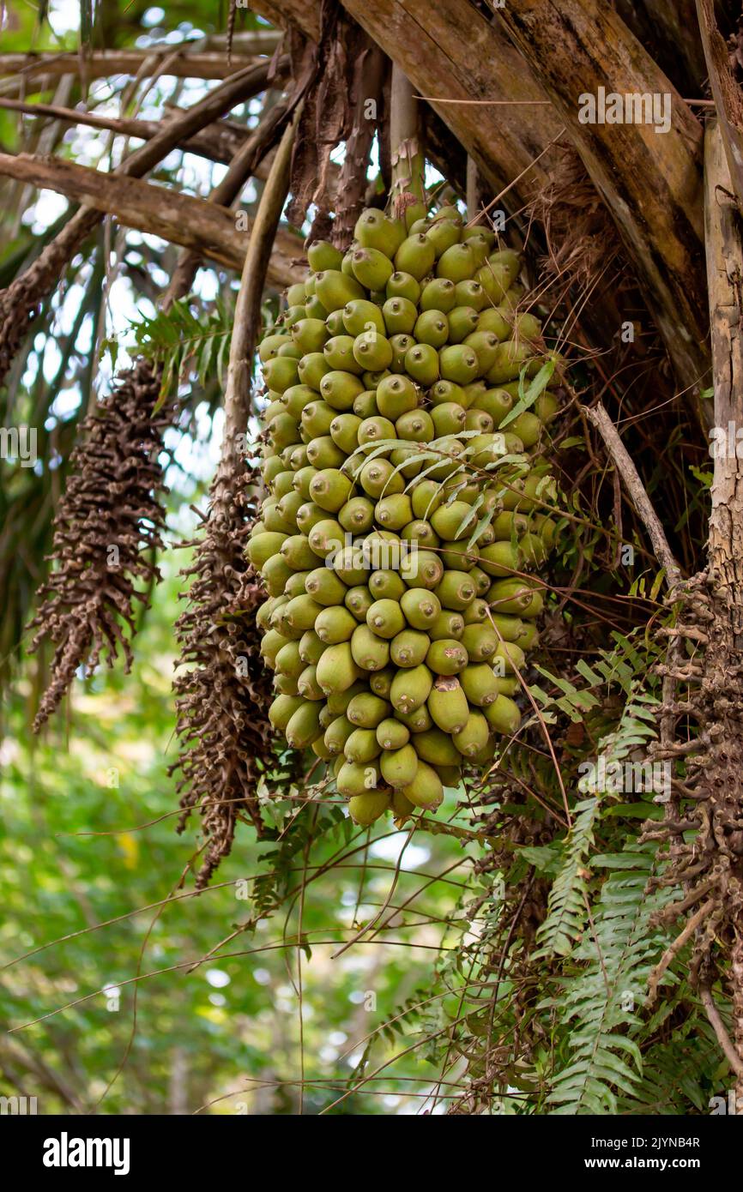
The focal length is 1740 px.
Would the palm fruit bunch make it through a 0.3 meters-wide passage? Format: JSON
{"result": false}

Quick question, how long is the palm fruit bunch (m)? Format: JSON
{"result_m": 0.82}

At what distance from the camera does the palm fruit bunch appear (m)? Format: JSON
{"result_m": 2.31}

